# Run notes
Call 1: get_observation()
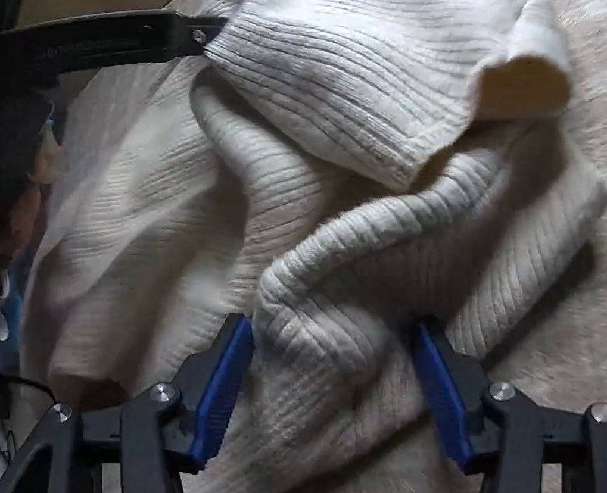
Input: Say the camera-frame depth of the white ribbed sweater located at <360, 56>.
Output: Roughly 9.9 centimeters.
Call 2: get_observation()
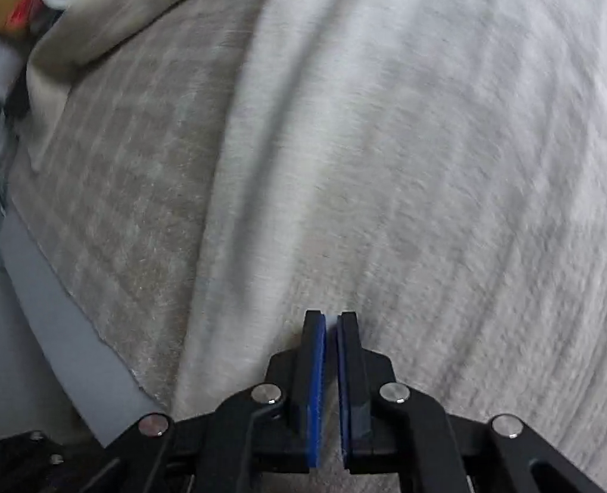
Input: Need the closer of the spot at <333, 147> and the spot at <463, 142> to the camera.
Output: The spot at <463, 142>.
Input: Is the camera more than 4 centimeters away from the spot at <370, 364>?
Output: Yes.
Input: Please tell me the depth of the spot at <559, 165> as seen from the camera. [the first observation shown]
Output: Roughly 9.3 centimeters.
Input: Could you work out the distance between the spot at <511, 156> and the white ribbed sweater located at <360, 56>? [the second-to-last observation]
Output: Roughly 5.6 centimeters.
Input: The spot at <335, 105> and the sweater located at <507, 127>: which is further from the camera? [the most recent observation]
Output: The spot at <335, 105>.
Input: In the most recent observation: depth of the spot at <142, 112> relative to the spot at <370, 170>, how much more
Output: Roughly 8.4 centimeters.
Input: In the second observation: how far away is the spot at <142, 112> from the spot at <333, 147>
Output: Roughly 15.0 centimeters.
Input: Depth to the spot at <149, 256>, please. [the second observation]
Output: Roughly 18.5 centimeters.
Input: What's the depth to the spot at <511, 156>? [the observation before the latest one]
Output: Roughly 9.6 centimeters.
